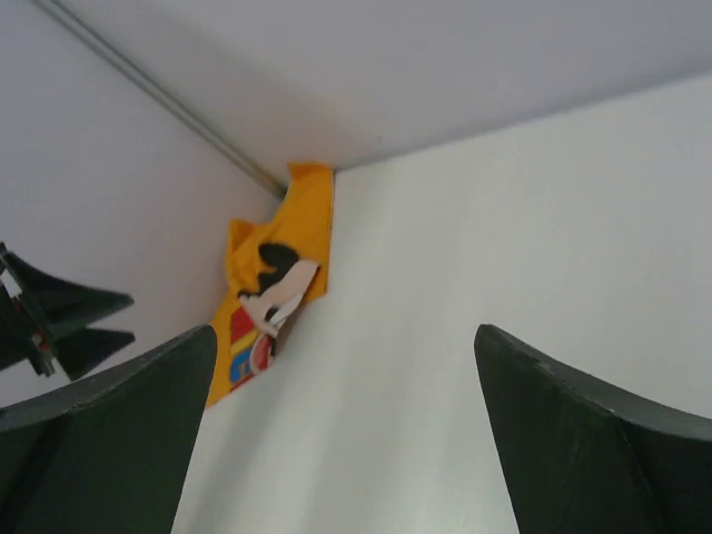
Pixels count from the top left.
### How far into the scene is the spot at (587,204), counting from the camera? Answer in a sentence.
The camera is separated from the spot at (587,204) by 0.461 metres.

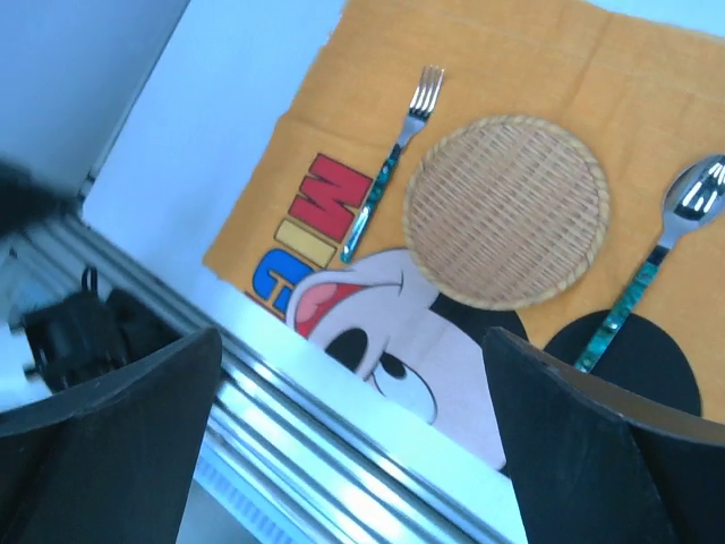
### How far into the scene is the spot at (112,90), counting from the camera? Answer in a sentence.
The camera is separated from the spot at (112,90) by 0.628 metres.

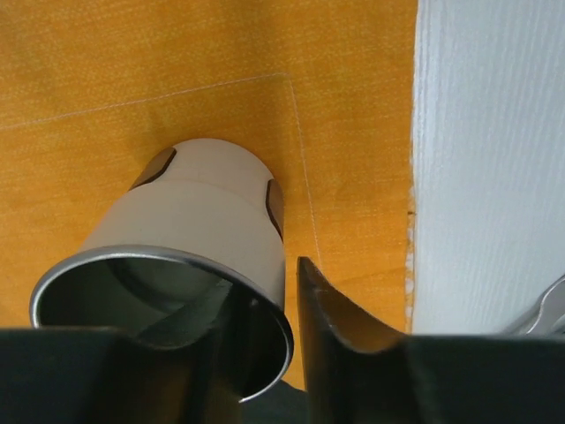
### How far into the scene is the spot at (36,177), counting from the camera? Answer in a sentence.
The camera is separated from the spot at (36,177) by 0.164 metres.

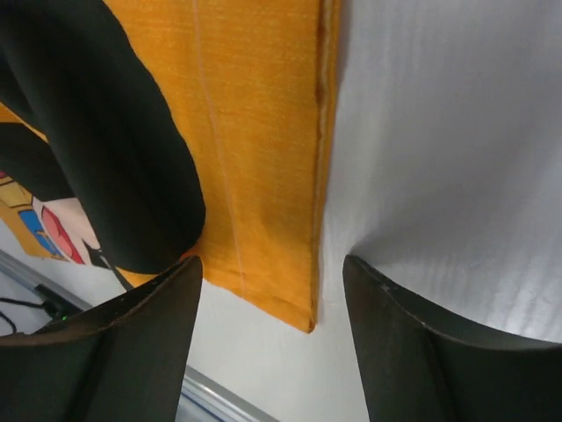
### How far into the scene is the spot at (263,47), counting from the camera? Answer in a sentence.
The camera is separated from the spot at (263,47) by 0.108 metres.

